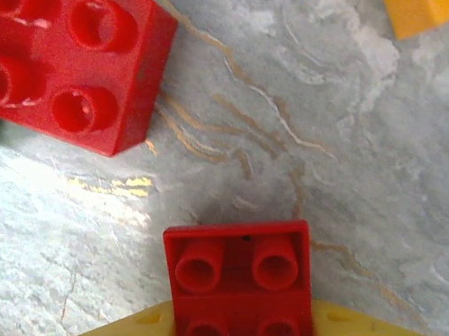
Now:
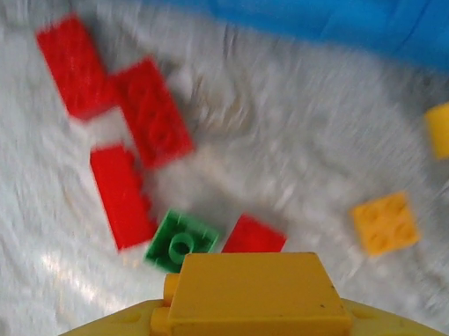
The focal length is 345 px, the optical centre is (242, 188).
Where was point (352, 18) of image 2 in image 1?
out of view
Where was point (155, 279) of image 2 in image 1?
out of view
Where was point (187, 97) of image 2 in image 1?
out of view
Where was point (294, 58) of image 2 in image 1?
out of view
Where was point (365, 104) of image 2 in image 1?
out of view
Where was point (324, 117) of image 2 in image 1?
out of view
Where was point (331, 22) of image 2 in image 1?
out of view
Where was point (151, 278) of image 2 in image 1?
out of view
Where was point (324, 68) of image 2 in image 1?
out of view
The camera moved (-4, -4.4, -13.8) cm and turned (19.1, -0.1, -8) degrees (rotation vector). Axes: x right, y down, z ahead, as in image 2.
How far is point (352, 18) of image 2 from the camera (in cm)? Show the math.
In image 1: out of view, so can't triangulate
Depth ≈ 17.8 cm
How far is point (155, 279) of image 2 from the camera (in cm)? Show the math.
In image 1: out of view, so can't triangulate
Depth ≈ 23.0 cm
